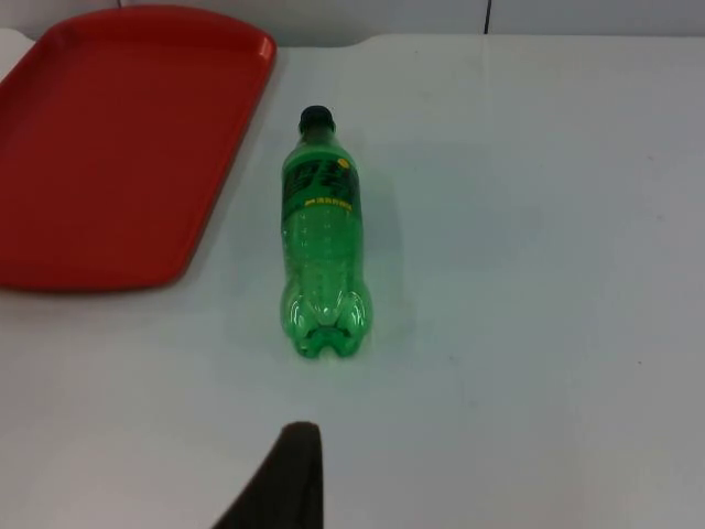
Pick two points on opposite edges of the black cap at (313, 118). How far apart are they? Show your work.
True span ≈ 2.6 cm
Edge pixels: (301, 119), (332, 117)
Span in the image = √((332 - 301)² + (119 - 117)²) = 31 px
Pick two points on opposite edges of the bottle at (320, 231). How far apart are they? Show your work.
True span ≈ 5.7 cm
Edge pixels: (282, 231), (361, 231)
Span in the image = 361 - 282 = 79 px
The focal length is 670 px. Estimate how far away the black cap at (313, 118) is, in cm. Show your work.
Depth = focal length × true span / span in the image = 670 × 2.6 / 31 = 56.2 cm
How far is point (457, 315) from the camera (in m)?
0.48
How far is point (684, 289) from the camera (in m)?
0.49
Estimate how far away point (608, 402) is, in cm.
43.6
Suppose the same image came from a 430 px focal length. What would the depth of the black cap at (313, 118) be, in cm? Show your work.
Depth = focal length × true span / span in the image = 430 × 2.6 / 31 = 36.1 cm
